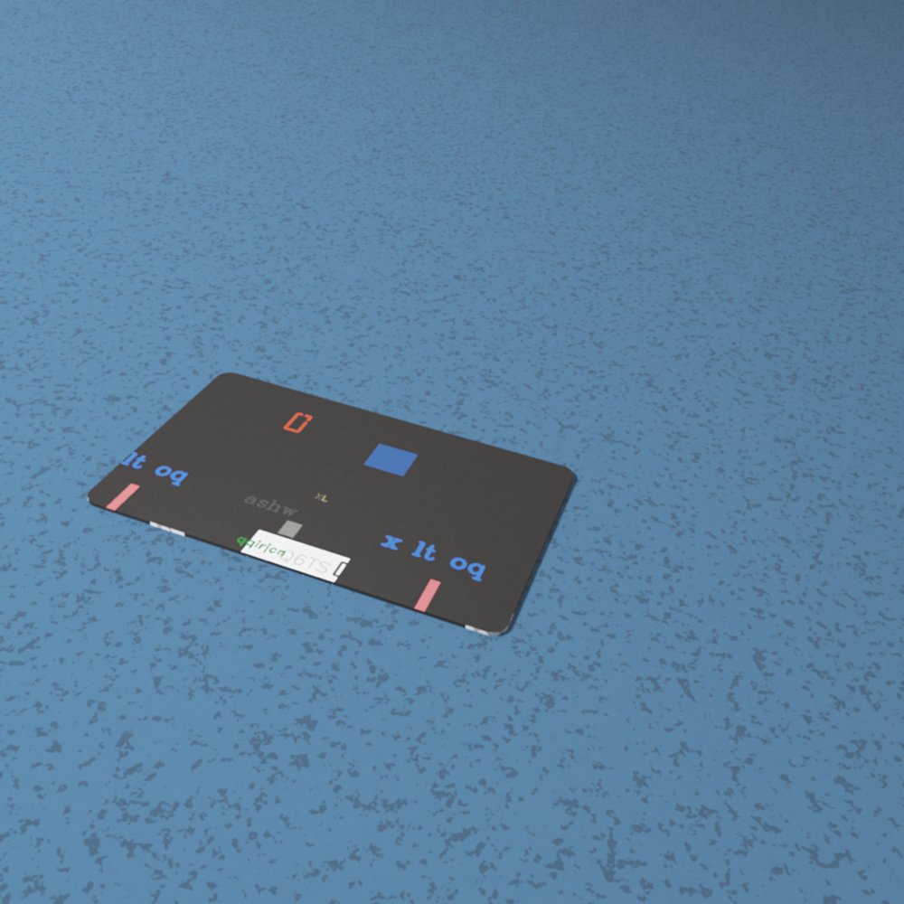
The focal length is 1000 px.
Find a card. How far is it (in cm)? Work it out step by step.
Position in the image: (346, 498)
Endpoints: (157, 430), (539, 555)
Size in pixels = √((539 - 157)² + (555 - 430)²) = 402 px
Physical size ≈ 8.6 cm
Depth = focal length · physical size / size in pixels = 1000 · 8.6 / 402 = 21.4 cm
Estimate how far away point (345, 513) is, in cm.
19.7
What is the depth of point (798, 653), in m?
0.18
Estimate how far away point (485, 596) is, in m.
0.18
